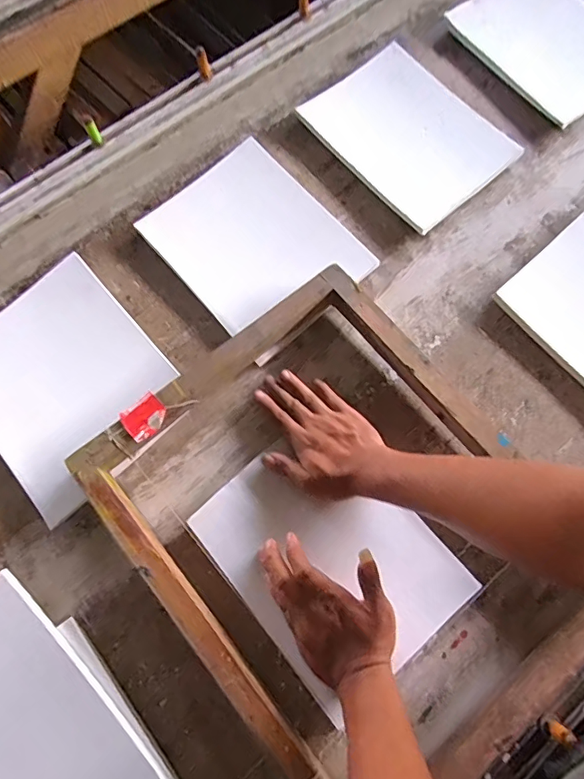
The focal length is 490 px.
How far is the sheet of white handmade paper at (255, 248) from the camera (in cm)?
68.2
